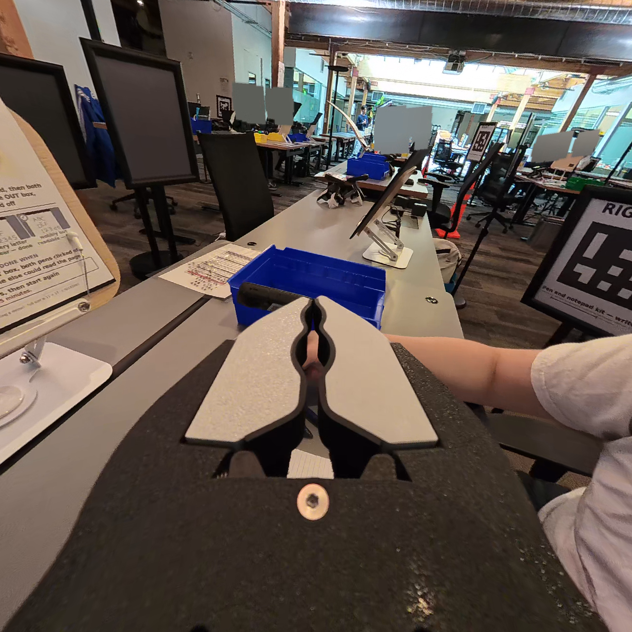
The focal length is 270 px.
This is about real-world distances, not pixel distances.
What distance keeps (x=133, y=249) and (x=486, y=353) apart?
107.17 inches

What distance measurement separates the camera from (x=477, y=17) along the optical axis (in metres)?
4.123

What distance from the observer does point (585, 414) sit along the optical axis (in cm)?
30.6

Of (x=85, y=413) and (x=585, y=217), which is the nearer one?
(x=85, y=413)

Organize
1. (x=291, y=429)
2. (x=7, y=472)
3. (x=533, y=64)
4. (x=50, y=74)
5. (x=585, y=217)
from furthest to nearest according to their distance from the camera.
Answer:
(x=533, y=64)
(x=50, y=74)
(x=585, y=217)
(x=7, y=472)
(x=291, y=429)

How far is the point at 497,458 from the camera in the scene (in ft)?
0.201

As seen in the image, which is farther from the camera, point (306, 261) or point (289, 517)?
point (306, 261)

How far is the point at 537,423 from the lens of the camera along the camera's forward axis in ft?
1.852

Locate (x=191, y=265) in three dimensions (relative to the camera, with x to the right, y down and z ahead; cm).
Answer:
(-34.0, -13.7, 72.6)

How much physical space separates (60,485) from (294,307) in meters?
0.375

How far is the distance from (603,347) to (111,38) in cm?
664.6

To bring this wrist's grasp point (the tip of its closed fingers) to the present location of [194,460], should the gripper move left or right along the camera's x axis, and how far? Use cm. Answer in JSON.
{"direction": "left", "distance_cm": 2.6}

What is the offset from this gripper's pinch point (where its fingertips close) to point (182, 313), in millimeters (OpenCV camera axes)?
(-281, 3, 414)

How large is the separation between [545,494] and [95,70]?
1.298 metres

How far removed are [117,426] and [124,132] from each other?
0.779m

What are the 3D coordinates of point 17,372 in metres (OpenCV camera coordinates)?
(-0.441, 0.083, 0.392)

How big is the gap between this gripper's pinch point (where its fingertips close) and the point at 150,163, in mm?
929

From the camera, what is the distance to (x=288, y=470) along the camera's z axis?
1.084 feet

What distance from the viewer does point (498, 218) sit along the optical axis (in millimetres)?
4211

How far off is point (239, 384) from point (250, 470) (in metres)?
0.026

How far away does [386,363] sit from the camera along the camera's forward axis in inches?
3.43

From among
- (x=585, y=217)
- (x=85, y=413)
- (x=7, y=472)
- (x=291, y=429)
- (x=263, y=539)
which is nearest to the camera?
(x=263, y=539)

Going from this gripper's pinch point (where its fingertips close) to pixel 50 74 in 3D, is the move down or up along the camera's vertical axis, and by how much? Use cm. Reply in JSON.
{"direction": "up", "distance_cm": 64.5}

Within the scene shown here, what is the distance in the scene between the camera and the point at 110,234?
250.9 centimetres

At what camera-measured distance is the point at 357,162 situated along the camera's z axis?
1930 mm

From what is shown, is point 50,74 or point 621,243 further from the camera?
point 50,74

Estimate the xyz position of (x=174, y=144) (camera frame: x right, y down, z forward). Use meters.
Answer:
(-0.443, -0.536, 0.828)
